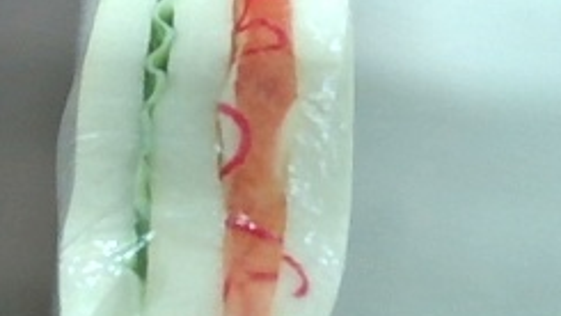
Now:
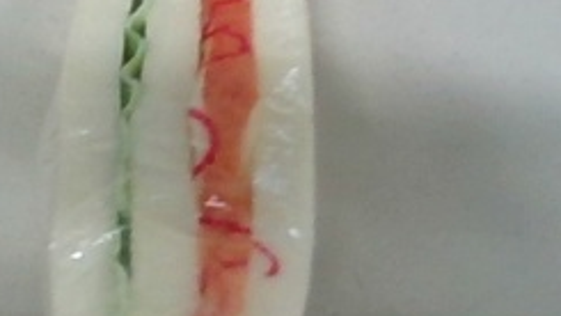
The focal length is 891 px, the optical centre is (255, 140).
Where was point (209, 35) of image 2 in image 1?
moved
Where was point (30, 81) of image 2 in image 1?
[504, 181]
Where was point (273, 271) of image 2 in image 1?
moved
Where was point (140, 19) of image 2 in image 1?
moved
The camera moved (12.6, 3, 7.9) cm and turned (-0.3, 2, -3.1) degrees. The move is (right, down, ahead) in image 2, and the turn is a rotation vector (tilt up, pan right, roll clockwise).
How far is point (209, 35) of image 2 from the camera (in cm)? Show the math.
In image 1: it moved, so can't triangulate
Estimated depth ≈ 15.7 cm
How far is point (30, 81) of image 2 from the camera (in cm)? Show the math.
In image 1: (504, 181)
Lens distortion: small
With the camera's turn undone = (504, 181) rotated by (0.3, -2, 3.1) degrees = (468, 188)
Parallax in x = 468 − 30 = 438 px
Pixels from centre = 468 − 255 = 213 px
Depth = (focal length × move right − pixels from centre × move ahead) / parallax = (891 × 12.6 − 213 × 7.9) / 438 = (11226.6 − 1682.7) / 438 = 9543.9 / 438 = 21.8 cm
